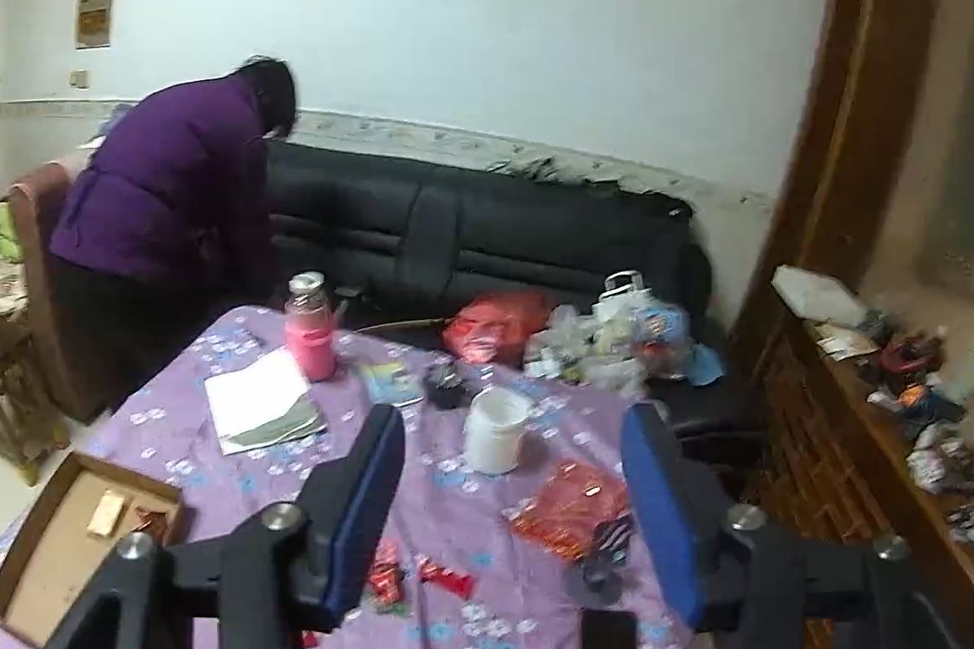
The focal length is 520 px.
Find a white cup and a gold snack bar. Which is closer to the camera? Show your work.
White cup: pixel (494, 428), depth ≈ 70.8 cm
Gold snack bar: pixel (105, 512), depth ≈ 48.2 cm
Comparison: 48.2 < 70.8
Answer: gold snack bar
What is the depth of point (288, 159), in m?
1.798
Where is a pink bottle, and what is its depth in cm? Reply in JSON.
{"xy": [311, 330], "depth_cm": 80.6}
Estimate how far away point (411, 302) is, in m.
1.674
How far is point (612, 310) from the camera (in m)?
1.611
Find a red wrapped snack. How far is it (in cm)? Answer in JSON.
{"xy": [147, 521], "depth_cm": 50.0}
